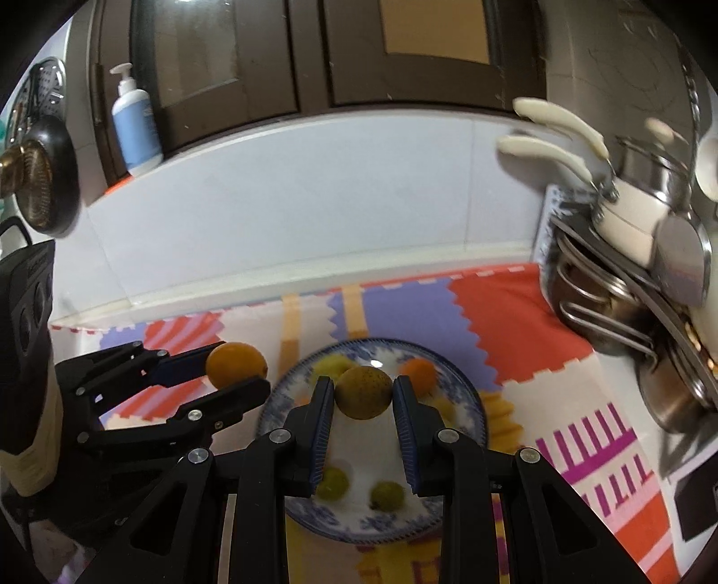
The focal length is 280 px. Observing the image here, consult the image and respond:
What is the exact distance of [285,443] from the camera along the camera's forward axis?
0.074m

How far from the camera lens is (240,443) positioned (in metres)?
0.238

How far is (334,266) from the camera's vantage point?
38.1 centimetres

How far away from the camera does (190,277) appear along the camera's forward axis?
0.367 m

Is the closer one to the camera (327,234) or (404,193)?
(404,193)

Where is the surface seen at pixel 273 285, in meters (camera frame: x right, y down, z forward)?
(-0.127, -0.033, 0.378)

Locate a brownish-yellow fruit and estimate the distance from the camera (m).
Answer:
(364, 392), 0.115 m

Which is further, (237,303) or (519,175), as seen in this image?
(237,303)

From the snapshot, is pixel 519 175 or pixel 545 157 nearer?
pixel 545 157

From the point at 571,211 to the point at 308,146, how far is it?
371 millimetres

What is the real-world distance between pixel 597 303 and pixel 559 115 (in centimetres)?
22.3

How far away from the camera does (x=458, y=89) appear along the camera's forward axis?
0.287 m

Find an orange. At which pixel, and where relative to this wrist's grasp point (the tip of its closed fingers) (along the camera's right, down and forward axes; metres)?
[419, 372], offset (0.052, 0.022, 0.121)

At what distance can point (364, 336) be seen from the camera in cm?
34.2

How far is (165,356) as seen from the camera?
13.4 cm

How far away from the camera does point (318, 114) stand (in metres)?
0.303

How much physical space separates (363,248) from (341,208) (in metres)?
0.066

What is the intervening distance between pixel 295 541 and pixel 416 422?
188mm

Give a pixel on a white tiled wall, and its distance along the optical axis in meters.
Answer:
(292,202), 0.320 meters

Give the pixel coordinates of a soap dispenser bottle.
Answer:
(135, 130)

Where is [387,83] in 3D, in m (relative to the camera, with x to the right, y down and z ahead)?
(0.033, -0.303, 0.281)
